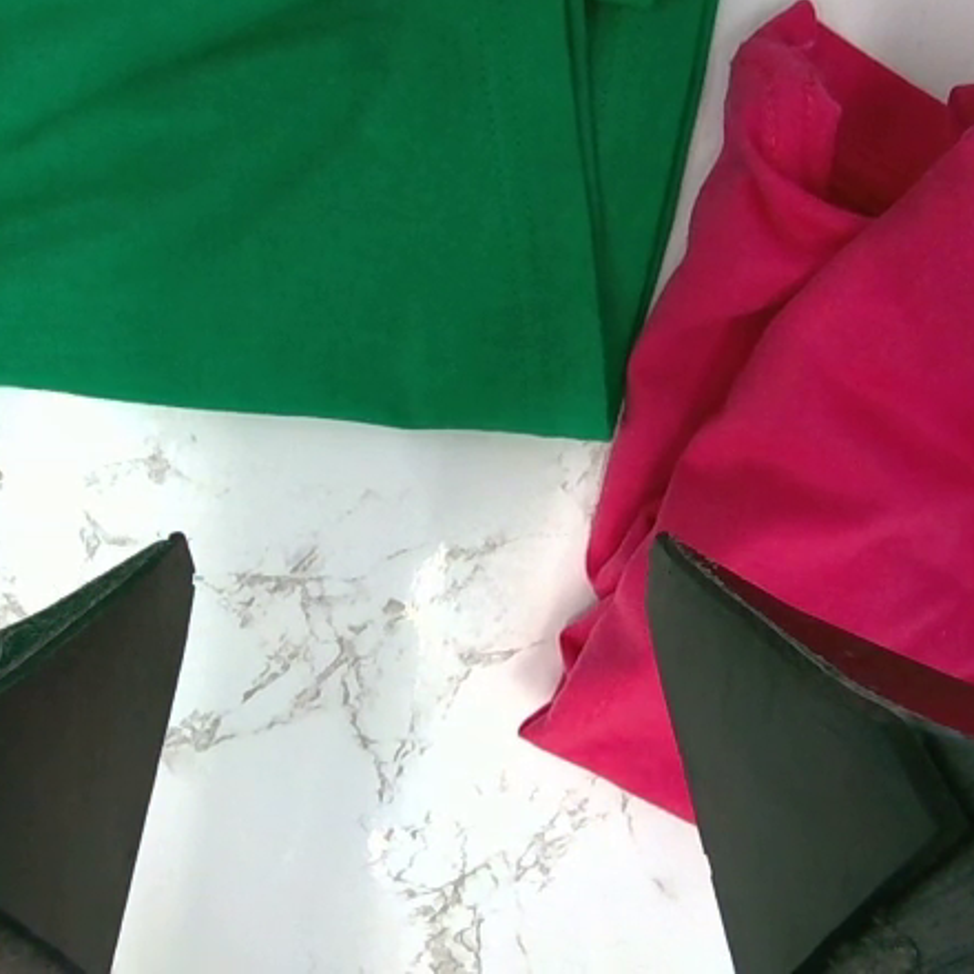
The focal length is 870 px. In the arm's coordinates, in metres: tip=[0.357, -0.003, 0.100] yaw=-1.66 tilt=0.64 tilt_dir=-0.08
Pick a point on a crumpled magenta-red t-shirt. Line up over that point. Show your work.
Crumpled magenta-red t-shirt: pixel (919, 353)
Spot straight below the gripper: (419, 447)
Error right in the image ≈ 0.108 m
Error up in the image ≈ 0.032 m
Image right, in the arm's axes = (cos(yaw), sin(yaw)) = (cos(-1.66), sin(-1.66)) = (-0.089, -0.996)
Image up, in the arm's axes = (-sin(yaw), cos(yaw)) = (0.996, -0.089)
Move = error right × image right + error up × image up = 0.108 × (-0.089, -0.996) + 0.032 × (0.996, -0.089) = (0.022, -0.110) m
New position = tip + move = (0.357, -0.003) + (0.022, -0.110) = (0.379, -0.113) m
Distance to move = √(0.022² + (-0.110)²) = 0.112 m
Lined up to begin with (within 0.02 m)? 0.112 ≥ 0.02, so no
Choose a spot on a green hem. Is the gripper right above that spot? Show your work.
Green hem: pixel (164, 180)
Spot straight below the gripper: (419, 447)
Error right in the image ≈ -0.060 m
Error up in the image ≈ 0.069 m
Image right, in the arm's axes = (cos(yaw), sin(yaw)) = (cos(-1.66), sin(-1.66)) = (-0.089, -0.996)
Image up, in the arm's axes = (-sin(yaw), cos(yaw)) = (0.996, -0.089)
Move = error right × image right + error up × image up = -0.060 × (-0.089, -0.996) + 0.069 × (0.996, -0.089) = (0.074, 0.054) m
New position = tip + move = (0.357, -0.003) + (0.074, 0.054) = (0.431, 0.051) m
Distance to move = √(0.074² + 0.054²) = 0.092 m
Lined up (within 0.02 m)? 0.092 ≥ 0.02, so no
